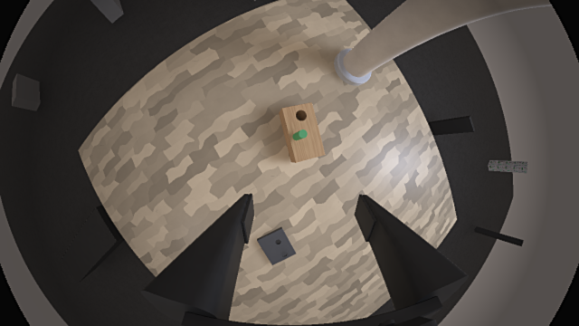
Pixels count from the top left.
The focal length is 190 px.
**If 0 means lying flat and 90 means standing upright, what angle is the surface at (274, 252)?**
0°

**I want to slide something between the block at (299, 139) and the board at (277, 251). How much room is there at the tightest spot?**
0.131 meters

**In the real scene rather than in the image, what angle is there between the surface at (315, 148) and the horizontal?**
0°

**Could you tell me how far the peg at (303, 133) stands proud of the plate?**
0.045 meters

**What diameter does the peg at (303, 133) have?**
0.013 meters

